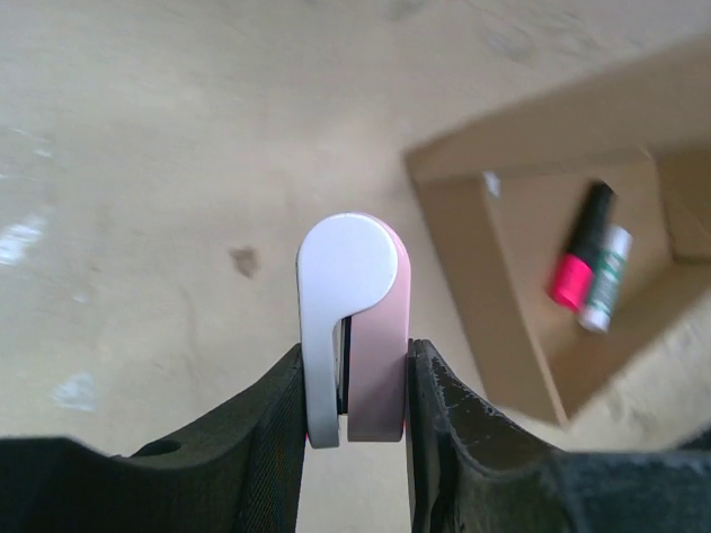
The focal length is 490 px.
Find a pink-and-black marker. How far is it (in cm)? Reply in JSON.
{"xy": [581, 254], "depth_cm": 36.8}
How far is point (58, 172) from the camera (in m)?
0.210
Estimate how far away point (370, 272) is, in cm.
11.8
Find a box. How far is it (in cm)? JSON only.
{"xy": [628, 127], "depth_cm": 17.3}
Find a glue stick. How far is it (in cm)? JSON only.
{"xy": [618, 240], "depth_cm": 38.3}
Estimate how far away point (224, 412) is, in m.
0.093
